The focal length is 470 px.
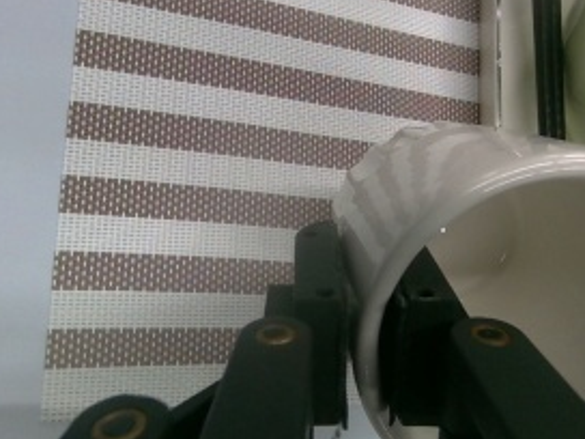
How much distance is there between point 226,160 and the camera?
6.14 inches

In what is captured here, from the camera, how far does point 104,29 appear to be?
14.9 centimetres

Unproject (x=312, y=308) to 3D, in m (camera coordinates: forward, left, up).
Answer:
(0.079, -0.004, -0.015)

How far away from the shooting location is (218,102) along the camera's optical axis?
157 millimetres

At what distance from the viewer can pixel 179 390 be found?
0.14 meters

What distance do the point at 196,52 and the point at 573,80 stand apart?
0.13m

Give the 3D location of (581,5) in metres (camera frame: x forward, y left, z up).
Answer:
(0.166, -0.105, 0.078)

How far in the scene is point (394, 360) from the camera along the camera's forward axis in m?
0.08

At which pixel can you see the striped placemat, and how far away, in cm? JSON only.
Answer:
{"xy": [207, 177], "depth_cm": 15.4}

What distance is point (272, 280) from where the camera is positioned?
0.514 feet

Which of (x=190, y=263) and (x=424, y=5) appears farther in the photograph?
(x=424, y=5)

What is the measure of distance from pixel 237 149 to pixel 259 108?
0.02 meters

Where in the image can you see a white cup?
(540, 298)

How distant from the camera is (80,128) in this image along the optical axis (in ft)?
0.47

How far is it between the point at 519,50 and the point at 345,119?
7.9 centimetres

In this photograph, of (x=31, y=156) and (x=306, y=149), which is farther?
(x=306, y=149)

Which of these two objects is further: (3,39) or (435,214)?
(3,39)

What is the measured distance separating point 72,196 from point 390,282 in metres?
0.10

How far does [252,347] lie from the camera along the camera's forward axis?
69mm
